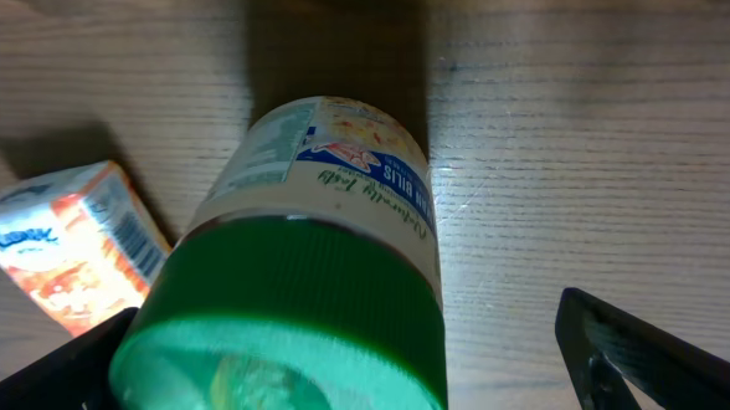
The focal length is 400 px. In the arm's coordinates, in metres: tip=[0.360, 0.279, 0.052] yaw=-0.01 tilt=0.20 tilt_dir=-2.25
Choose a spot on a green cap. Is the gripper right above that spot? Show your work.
Green cap: pixel (289, 318)
Spot straight below the gripper: (364, 186)
Offset right in the image ≈ -0.004 m
Offset up in the image ≈ 0.030 m, ignoring height (the point only appears below the landing spot because of the viewpoint)
Image right, in the arm's axes = (cos(yaw), sin(yaw)) = (cos(-0.01), sin(-0.01)) = (1.000, -0.010)
Image up, in the arm's axes = (-sin(yaw), cos(yaw)) = (0.010, 1.000)
Move = offset right · image right + offset up · image up = -0.004 · (1.000, -0.010) + 0.030 · (0.010, 1.000) = (-0.004, 0.030) m
Target = tip + move = (0.360, 0.279) + (-0.004, 0.030) = (0.356, 0.309) m
Length of the move = √((-0.004)² + 0.030²) = 0.030 m
Lined up (within 0.02 m)? 0.030 ≥ 0.02, so no
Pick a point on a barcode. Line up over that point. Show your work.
Barcode: pixel (132, 240)
Spot straight below the gripper: (364, 186)
Offset right in the image ≈ -0.087 m
Offset up in the image ≈ -0.021 m
Image right, in the arm's axes = (cos(yaw), sin(yaw)) = (cos(-0.01), sin(-0.01)) = (1.000, -0.010)
Image up, in the arm's axes = (-sin(yaw), cos(yaw)) = (0.010, 1.000)
Move = offset right · image right + offset up · image up = -0.087 · (1.000, -0.010) + (-0.021) · (0.010, 1.000) = (-0.087, -0.020) m
Target = tip + move = (0.360, 0.279) + (-0.087, -0.020) = (0.273, 0.259) m
Length of the move = √((-0.087)² + (-0.020)²) = 0.089 m
Lined up before moving (within 0.02 m)? 0.089 ≥ 0.02, so no
